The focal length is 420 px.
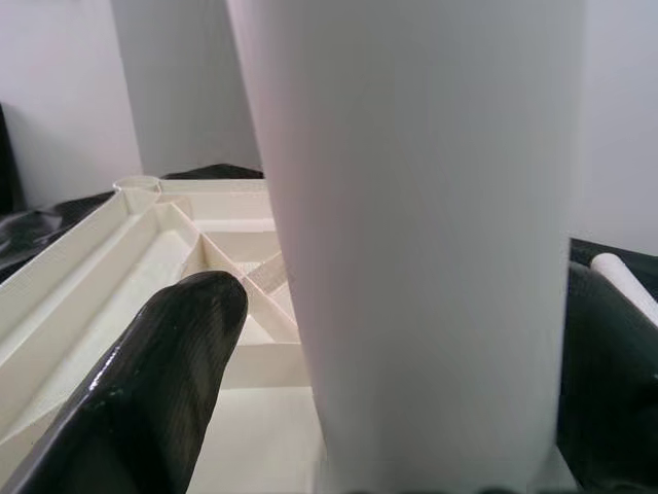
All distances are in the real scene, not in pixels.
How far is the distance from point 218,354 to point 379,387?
34 mm

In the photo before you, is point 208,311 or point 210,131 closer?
point 208,311

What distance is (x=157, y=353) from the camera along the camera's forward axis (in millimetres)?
62

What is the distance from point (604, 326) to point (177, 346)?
66 mm

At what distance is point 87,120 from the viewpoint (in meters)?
0.786

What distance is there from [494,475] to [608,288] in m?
0.035

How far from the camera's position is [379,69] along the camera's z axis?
0.046m

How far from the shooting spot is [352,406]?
0.213 feet

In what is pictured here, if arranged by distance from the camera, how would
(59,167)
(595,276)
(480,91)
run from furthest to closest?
(59,167) → (595,276) → (480,91)

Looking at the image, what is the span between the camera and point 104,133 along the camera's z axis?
79.2 centimetres

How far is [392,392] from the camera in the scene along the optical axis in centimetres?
6.1

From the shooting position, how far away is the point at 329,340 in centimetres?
6.2

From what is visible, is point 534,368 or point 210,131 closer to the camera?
point 534,368

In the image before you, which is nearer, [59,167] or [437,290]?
[437,290]

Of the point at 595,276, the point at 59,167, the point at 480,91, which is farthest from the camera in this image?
the point at 59,167

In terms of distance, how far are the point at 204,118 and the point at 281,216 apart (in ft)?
2.703

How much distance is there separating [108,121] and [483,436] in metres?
0.886

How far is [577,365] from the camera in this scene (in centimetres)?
6.5

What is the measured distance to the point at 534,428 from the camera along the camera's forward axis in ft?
0.209

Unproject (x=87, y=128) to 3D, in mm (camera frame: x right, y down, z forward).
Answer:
(-461, -218, 790)

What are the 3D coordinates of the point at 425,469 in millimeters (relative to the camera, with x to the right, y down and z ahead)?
(15, 36, 65)

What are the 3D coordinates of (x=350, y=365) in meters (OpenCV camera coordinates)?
(0.003, 0.018, 0.062)
